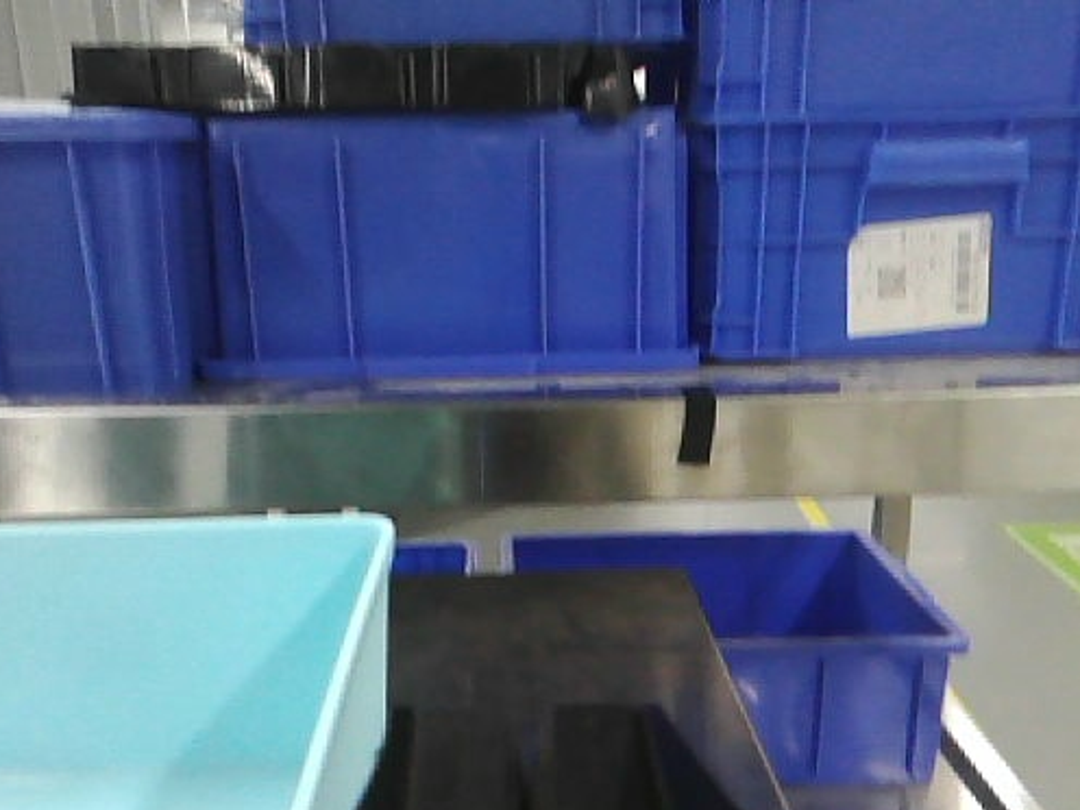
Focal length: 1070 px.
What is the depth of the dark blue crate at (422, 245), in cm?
74.4
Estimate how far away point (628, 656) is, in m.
0.54
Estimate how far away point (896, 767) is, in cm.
124.3
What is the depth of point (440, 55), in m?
0.73
